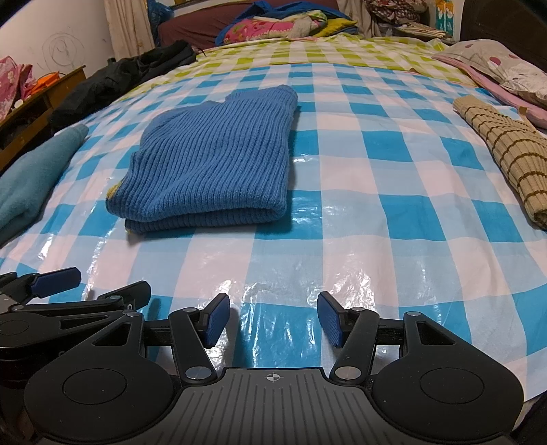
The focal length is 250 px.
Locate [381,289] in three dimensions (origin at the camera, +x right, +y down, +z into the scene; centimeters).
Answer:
(7.5, 3.6, 16.5)

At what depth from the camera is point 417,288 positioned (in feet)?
0.53

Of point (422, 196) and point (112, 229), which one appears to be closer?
point (422, 196)

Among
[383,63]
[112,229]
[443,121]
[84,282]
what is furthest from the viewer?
[383,63]

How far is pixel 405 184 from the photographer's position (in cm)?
22.7

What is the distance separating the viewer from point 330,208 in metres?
0.22

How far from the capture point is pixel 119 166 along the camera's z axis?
303mm

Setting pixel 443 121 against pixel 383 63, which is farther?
pixel 383 63

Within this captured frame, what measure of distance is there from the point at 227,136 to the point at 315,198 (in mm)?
102

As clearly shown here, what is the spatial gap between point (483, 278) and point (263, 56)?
2.677ft

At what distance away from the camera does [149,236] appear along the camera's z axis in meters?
0.23

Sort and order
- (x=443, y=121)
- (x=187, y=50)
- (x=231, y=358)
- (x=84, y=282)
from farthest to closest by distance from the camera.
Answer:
(x=187, y=50) > (x=443, y=121) > (x=84, y=282) > (x=231, y=358)

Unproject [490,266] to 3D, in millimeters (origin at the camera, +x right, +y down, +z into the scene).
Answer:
(178, 24, 153)

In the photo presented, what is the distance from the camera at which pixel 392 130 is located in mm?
284

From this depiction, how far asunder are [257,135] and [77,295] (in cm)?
23.6

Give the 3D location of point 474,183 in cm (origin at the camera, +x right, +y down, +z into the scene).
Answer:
(22.2, -6.0, 21.5)

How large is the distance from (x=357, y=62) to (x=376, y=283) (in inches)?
26.23

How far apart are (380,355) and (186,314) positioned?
102mm

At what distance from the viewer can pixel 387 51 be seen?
2.157 ft

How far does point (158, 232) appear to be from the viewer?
0.742 feet

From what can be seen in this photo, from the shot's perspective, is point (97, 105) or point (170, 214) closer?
point (170, 214)

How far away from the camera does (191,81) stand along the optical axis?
569 mm

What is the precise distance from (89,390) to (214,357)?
11.7 centimetres
